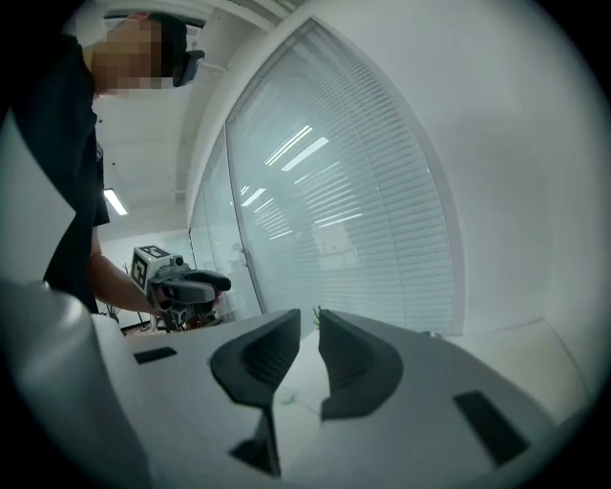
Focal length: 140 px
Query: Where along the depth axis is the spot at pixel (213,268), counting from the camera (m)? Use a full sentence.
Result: The distance between the lens and the spot at pixel (213,268) is 1.711 m.
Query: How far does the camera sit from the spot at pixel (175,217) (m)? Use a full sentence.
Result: The z-distance from the camera to the spot at pixel (175,217) is 3.185 m.
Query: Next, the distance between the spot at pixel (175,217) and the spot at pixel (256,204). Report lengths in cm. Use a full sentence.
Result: The distance from the spot at pixel (175,217) to the spot at pixel (256,204) is 423.8 cm.
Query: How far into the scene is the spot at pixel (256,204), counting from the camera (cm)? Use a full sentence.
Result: The range from the camera to the spot at pixel (256,204) is 79.9 cm.
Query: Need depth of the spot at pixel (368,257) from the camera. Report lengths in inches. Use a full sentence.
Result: The estimated depth of the spot at pixel (368,257) from the camera is 17.8 in.
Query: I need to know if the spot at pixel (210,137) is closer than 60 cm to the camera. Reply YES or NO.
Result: NO
